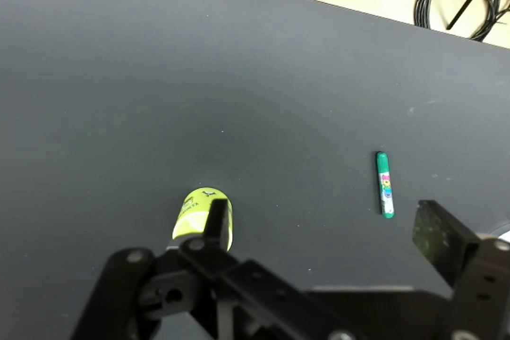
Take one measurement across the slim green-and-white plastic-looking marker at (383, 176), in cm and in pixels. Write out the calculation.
Actual span ~ 12.0 cm
Opposite edges: (381, 151), (388, 218)
Span in the image = sqrt((388 - 381)**2 + (218 - 151)**2) = 67 px
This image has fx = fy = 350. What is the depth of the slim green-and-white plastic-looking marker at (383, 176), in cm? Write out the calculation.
Depth = focal length * actual span / span in the image = 350 * 12.0 / 67 = 62.7 cm
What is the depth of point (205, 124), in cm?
54.6
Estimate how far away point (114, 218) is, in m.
0.589
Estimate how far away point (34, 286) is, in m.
0.624
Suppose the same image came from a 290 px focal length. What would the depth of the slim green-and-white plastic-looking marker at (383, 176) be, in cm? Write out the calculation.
Depth = focal length * actual span / span in the image = 290 * 12.0 / 67 = 51.9 cm
